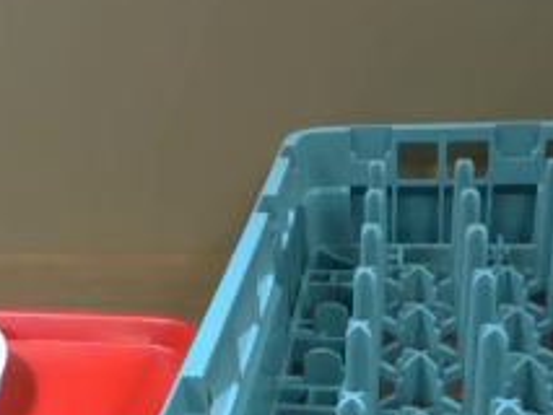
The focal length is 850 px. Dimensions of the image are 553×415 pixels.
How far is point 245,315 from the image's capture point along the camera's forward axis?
374 mm

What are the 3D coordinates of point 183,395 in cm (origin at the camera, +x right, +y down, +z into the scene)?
(-3.4, 6.7, 29.5)

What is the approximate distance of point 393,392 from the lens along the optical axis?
0.43 m

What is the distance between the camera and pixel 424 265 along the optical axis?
22.20 inches

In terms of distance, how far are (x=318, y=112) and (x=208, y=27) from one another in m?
0.10

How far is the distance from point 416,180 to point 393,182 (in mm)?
17

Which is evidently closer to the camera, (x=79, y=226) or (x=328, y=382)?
(x=328, y=382)

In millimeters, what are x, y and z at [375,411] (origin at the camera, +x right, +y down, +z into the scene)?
(48, 101, 413)

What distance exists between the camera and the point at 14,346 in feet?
1.71

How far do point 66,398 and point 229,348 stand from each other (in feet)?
0.56

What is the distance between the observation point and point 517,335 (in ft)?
1.54

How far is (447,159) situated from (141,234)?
0.24 metres

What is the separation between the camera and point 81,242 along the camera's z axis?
65.7 cm

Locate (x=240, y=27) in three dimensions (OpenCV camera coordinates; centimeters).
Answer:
(-2.6, -12.1, 58.3)

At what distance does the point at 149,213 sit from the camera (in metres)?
0.64

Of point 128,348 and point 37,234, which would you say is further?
point 37,234

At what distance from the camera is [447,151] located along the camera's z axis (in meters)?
0.58

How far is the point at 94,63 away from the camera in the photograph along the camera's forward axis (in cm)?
60.5

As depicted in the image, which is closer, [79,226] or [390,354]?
[390,354]

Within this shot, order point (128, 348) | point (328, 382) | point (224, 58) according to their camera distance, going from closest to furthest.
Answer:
1. point (328, 382)
2. point (128, 348)
3. point (224, 58)

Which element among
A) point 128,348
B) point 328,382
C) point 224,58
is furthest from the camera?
point 224,58

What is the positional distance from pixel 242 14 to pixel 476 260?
22.6 centimetres

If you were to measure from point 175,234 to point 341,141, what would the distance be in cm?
15.2
